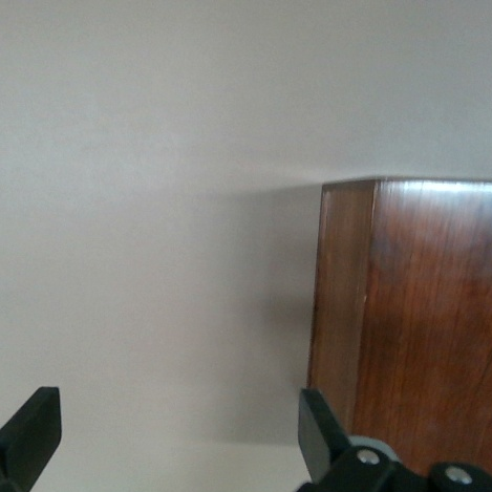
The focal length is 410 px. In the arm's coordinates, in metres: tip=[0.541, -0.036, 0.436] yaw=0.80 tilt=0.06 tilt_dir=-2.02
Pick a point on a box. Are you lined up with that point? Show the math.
Box: pixel (432, 336)
Spot straight below the gripper: (215, 266)
Offset right in the image ~ 0.214 m
Offset up in the image ~ -0.043 m
Image right, in the arm's axes = (cos(yaw), sin(yaw)) = (cos(0.80), sin(0.80)) = (0.697, 0.717)
Image up, in the arm's axes = (-sin(yaw), cos(yaw)) = (-0.717, 0.697)
Move = offset right * image right + offset up * image up = 0.214 * (0.697, 0.717) + (-0.043) * (-0.717, 0.697) = (0.180, 0.123) m
New position = tip + move = (0.541, -0.036) + (0.180, 0.123) = (0.721, 0.087) m
Length of the move = sqrt(0.180**2 + 0.123**2) = 0.218 m
Lined up (within 0.02 m)? 0.218 >= 0.02, so no
